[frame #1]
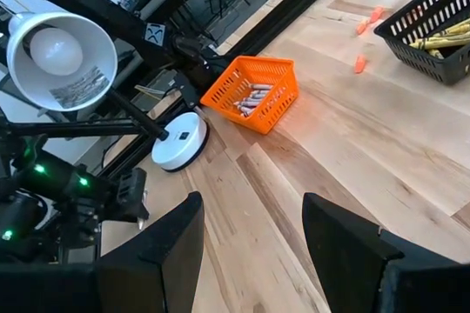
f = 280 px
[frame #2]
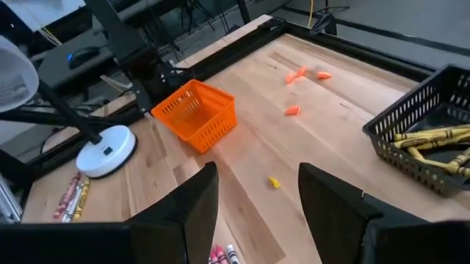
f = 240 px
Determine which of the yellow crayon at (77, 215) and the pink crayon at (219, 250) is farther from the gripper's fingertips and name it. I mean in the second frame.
the yellow crayon
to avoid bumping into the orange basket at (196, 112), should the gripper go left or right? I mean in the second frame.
right
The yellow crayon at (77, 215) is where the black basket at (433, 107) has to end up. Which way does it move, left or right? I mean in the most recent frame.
left
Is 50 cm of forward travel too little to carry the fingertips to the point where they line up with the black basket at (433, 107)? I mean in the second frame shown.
no
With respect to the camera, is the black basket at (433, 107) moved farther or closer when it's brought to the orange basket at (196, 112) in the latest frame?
farther
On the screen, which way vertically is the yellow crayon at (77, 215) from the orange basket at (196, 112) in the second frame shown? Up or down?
down
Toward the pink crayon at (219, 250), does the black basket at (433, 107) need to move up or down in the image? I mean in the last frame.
down
